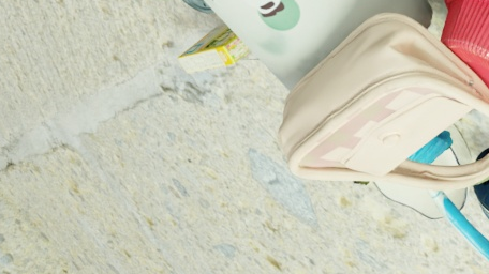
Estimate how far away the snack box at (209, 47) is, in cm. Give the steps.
Endpoints: (186, 72), (237, 36)
Physical size ≈ 8.9 cm
Size in pixels = √((237 - 186)² + (72 - 36)²) = 62 px
Focal length ≈ 980 px
Distance = focal length · physical size / size in pixels = 980 · 8.9 / 62 = 140.7 cm
